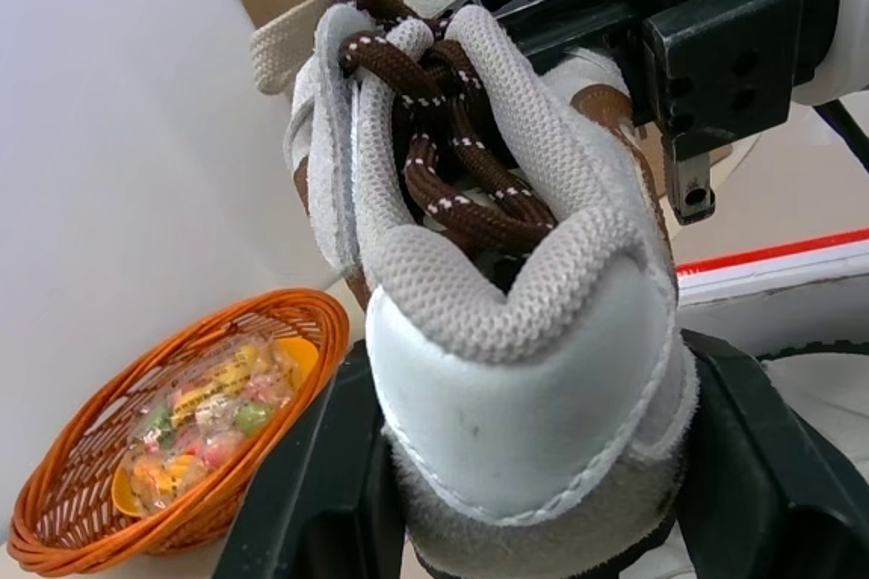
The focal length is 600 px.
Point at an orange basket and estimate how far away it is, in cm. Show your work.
Location: (68, 529)
Edge pixels: (79, 572), (277, 292)
Span in the image = √((277 − 79)² + (572 − 292)²) = 343 px
Actual span ≈ 26.5 cm
Distance from the camera = focal length × actual span / span in the image = 600 × 26.5 / 343 = 46.4 cm
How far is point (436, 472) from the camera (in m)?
0.065
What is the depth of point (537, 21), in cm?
11.7
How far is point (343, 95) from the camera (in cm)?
8.3
